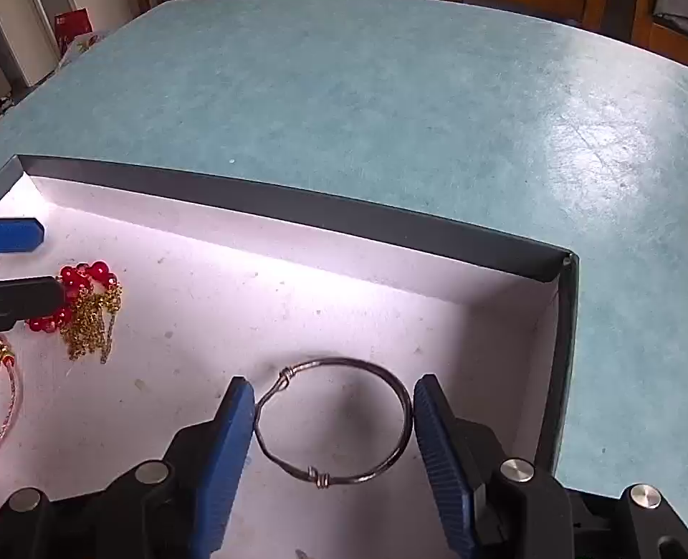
Camera-to-spot at pixel x=380, y=504 range? Say it as you would aloud. -> Twelve centimetres.
What's the 3D distance the spot at pixel x=26, y=147 to the spot at pixel x=451, y=67? Say it as you would aloud. -> Thirty-five centimetres.
Of the spot at pixel x=241, y=41 and the spot at pixel x=647, y=217, which is a longer way from the camera? -> The spot at pixel x=241, y=41.
What's the spatial distance between the spot at pixel x=601, y=348 and the spot at pixel x=411, y=475? Say it as you would aloud. -> Nine centimetres.
